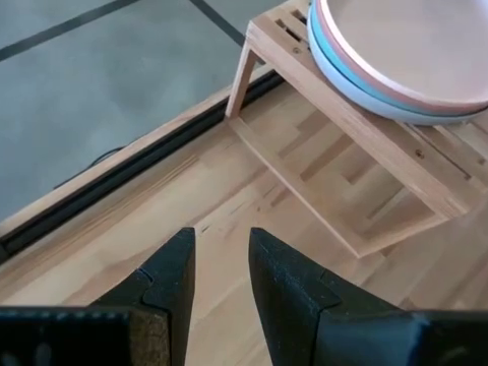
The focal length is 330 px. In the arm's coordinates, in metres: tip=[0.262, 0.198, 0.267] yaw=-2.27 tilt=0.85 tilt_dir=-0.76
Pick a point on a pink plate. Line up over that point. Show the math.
Pink plate: pixel (417, 51)
Going straight down, the gripper lands at: (188, 328)
Offset right in the picture ≈ 0.190 m
Offset up in the picture ≈ 0.207 m
Picture right, in the arm's axes = (cos(yaw), sin(yaw)) = (cos(-2.27), sin(-2.27)) = (-0.644, -0.765)
Picture up, in the arm's axes = (-sin(yaw), cos(yaw)) = (0.765, -0.644)
Move = offset right * picture right + offset up * picture up = 0.190 * (-0.644, -0.765) + 0.207 * (0.765, -0.644) = (0.036, -0.279) m
Target = tip + move = (0.262, 0.198) + (0.036, -0.279) = (0.298, -0.081) m
Distance to move = sqrt(0.036^2 + (-0.279)^2) = 0.281 m
Lined up before the move (within 0.02 m)? 0.281 >= 0.02, so no
